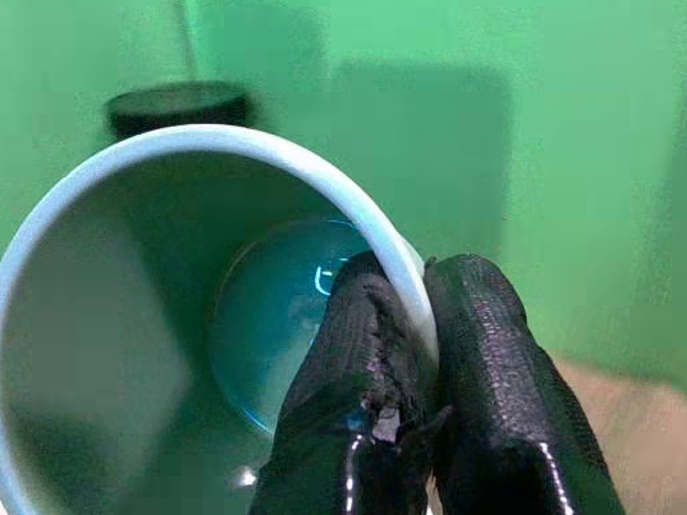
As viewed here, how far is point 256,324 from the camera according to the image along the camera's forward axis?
142 millimetres

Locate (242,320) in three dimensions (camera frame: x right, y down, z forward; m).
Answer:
(-0.026, 0.016, 0.142)

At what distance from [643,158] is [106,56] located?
1.238 feet

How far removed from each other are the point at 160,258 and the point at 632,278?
0.268 m

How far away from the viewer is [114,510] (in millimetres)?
101

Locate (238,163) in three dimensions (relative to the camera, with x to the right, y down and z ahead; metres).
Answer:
(-0.017, -0.015, 0.089)

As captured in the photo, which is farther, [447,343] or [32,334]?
[32,334]

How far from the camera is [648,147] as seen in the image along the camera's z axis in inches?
10.43

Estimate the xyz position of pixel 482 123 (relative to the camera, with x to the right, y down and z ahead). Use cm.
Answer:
(8.3, -8.0, 31.5)

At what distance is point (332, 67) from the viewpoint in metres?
0.367

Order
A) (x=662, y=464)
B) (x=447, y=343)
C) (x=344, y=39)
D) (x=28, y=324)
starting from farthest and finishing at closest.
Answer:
(x=344, y=39), (x=662, y=464), (x=28, y=324), (x=447, y=343)

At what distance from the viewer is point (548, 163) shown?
300mm

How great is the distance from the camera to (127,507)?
104 mm

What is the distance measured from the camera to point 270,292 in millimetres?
140

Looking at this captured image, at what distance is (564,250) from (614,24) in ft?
0.413

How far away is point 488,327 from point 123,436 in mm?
82

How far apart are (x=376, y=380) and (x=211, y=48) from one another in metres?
0.427

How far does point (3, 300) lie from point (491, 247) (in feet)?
0.974

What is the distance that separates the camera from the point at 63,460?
0.317ft

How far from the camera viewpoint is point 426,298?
0.076 metres

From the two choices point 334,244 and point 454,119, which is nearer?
point 334,244

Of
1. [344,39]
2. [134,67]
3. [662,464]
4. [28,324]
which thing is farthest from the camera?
[134,67]

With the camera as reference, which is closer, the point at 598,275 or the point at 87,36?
the point at 598,275
